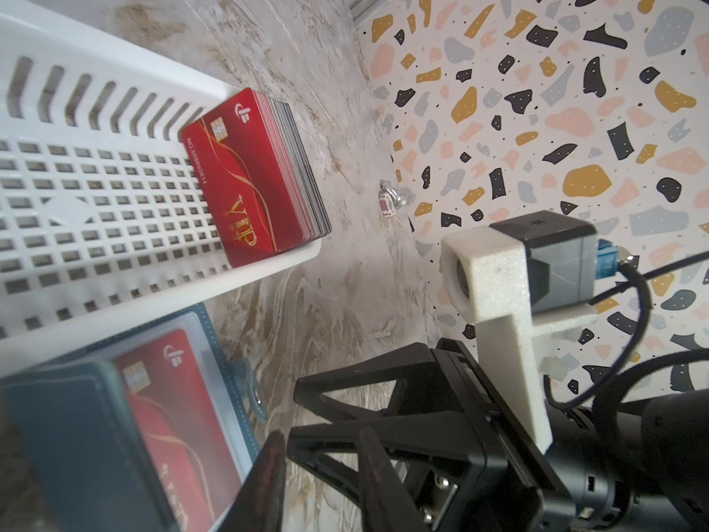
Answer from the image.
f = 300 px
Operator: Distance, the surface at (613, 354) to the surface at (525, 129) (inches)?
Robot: Close to 16.7 in.
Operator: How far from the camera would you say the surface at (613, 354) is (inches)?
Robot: The camera is 23.9 in from the surface at (613, 354).
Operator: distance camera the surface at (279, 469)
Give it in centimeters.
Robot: It's 7.3 cm away.
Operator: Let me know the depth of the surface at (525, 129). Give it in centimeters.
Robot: Its depth is about 61.3 cm.
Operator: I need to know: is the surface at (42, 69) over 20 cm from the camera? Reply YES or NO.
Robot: NO
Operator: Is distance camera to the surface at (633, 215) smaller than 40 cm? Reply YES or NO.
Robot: NO
